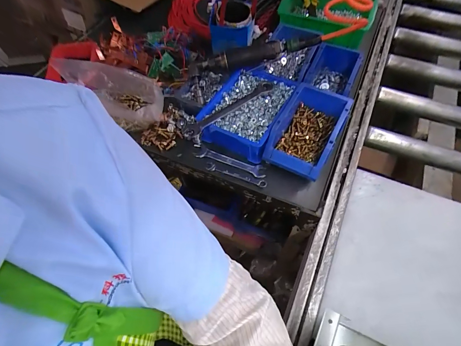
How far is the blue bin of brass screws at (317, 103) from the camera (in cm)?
53.6
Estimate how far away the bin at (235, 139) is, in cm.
56.8
